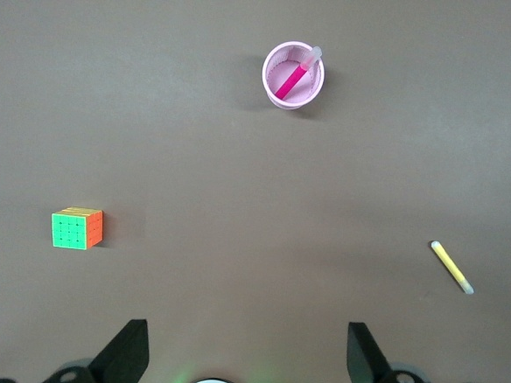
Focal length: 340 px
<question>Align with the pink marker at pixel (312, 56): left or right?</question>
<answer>right</answer>
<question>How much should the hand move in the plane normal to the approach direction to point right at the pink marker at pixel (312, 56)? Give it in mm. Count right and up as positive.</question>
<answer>71, 256</answer>
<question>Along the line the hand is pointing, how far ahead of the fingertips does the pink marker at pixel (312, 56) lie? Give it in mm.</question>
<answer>336</answer>
